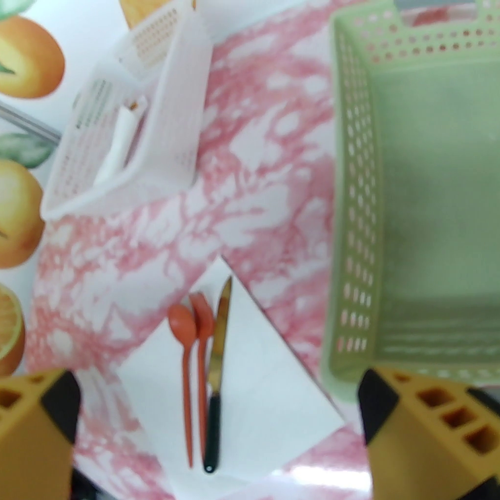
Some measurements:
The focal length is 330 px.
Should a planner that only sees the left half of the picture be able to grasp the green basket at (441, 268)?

no

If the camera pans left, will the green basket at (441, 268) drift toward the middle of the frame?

no

